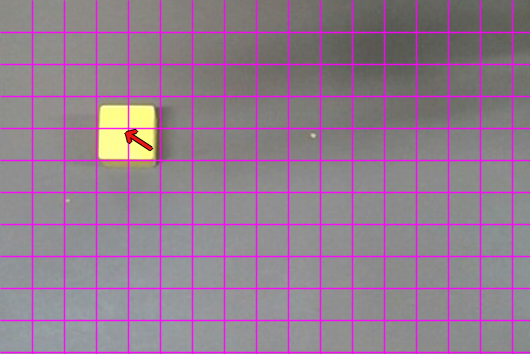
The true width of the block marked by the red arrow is 5 cm.
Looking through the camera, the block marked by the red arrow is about 57 cm away.
